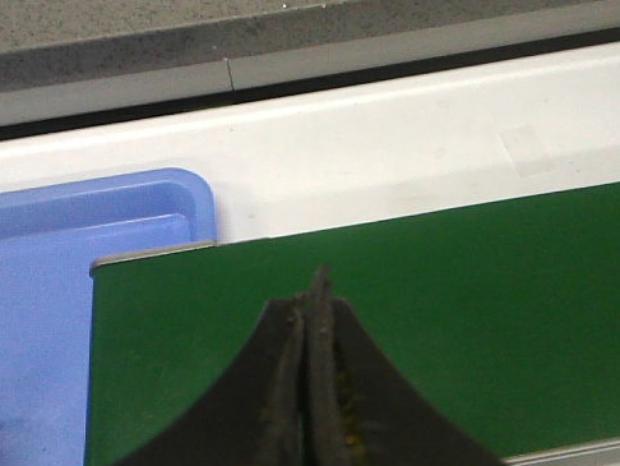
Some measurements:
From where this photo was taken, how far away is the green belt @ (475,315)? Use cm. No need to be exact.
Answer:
36
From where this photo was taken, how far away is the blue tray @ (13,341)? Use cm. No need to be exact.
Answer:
44
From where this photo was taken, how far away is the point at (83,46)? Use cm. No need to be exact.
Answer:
46
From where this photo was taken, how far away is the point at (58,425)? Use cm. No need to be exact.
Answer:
41
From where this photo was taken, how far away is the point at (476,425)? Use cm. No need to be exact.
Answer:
33
